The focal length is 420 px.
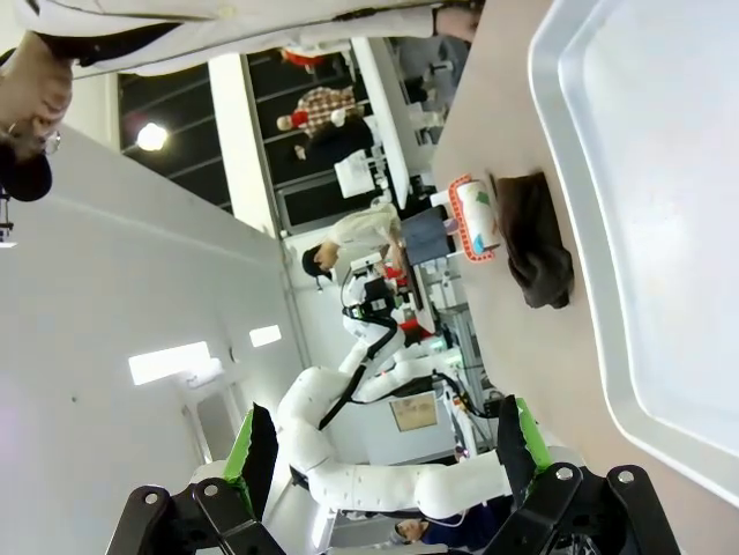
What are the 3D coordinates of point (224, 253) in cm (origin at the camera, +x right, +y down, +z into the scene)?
(-148.4, -32.7, 415.5)

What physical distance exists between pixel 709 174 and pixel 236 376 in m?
3.825

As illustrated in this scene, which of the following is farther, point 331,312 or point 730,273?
point 331,312

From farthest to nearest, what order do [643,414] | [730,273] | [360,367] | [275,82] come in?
[275,82] > [360,367] > [643,414] > [730,273]

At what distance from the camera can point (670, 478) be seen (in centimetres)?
27.9

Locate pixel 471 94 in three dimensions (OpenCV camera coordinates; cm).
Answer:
(16.0, -29.8, 59.8)

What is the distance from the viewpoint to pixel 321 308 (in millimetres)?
5695

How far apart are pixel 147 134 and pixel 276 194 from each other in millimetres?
2131

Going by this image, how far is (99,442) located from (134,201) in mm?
1712

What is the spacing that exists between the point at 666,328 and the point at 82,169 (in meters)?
2.788

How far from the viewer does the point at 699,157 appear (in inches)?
7.47

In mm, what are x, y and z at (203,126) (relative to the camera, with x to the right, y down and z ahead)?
(-2335, -2245, 5357)

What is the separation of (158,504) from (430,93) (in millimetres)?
4621

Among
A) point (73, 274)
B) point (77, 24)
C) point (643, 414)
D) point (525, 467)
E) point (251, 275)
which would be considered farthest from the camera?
point (251, 275)

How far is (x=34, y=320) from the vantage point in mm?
1510

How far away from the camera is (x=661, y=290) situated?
268 mm

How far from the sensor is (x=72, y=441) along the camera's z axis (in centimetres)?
153.9

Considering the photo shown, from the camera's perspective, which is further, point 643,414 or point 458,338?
point 458,338

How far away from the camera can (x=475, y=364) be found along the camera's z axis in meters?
2.298

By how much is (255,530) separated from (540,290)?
458 millimetres

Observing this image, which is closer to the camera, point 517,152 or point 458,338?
point 517,152

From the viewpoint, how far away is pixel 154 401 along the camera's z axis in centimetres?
232.1

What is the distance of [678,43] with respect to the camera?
0.551ft
